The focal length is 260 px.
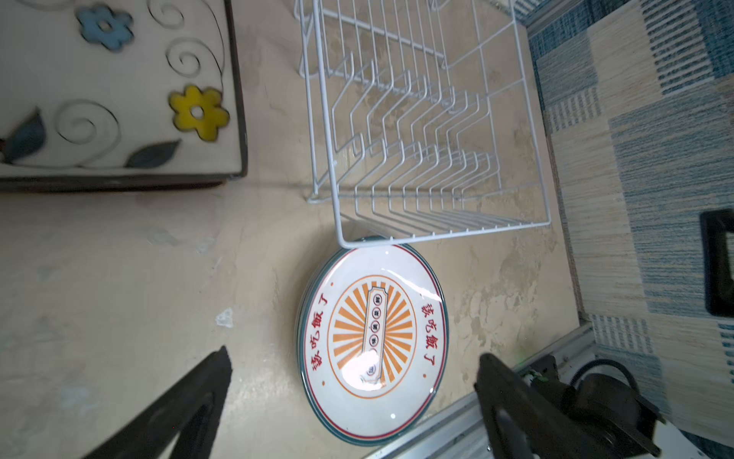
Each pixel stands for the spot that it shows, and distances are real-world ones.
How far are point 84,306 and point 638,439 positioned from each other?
598 millimetres

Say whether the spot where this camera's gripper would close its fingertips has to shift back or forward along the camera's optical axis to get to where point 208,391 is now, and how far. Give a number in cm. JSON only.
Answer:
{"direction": "back", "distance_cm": 1.9}

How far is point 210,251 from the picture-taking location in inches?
9.81

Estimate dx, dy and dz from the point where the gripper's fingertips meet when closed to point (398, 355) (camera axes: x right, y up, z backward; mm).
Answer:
(57, -104, -225)

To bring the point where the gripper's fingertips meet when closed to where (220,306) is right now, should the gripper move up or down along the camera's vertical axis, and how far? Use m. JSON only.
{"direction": "down", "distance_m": 0.025}

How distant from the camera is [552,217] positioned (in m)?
0.60

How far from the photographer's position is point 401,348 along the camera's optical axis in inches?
12.74

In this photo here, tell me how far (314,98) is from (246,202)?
154 mm

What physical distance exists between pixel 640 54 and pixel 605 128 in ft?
0.45

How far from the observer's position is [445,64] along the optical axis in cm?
46.6

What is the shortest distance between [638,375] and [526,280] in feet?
1.13

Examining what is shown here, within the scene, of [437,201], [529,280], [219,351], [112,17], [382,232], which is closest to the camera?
[219,351]

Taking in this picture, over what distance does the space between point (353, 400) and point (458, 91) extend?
1.639ft

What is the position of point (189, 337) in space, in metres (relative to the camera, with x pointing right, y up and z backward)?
(-0.147, -0.097, -0.232)

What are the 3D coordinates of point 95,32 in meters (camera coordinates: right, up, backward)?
(-0.202, 0.140, -0.201)

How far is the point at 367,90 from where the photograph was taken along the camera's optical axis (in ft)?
1.19

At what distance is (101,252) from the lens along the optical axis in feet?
0.69

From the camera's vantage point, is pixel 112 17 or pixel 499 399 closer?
pixel 499 399

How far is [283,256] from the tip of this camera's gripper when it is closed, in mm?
204

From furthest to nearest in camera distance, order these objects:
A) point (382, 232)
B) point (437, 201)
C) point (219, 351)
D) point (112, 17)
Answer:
1. point (437, 201)
2. point (382, 232)
3. point (112, 17)
4. point (219, 351)

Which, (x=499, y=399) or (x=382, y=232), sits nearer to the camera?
(x=499, y=399)

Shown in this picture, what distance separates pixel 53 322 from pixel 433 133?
481mm

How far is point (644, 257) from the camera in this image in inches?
21.27

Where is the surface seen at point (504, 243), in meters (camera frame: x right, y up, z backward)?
(0.290, -0.037, -0.489)

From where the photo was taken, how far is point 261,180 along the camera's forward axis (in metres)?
0.28

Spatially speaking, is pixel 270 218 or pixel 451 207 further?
pixel 451 207

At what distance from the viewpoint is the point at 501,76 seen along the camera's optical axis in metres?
0.57
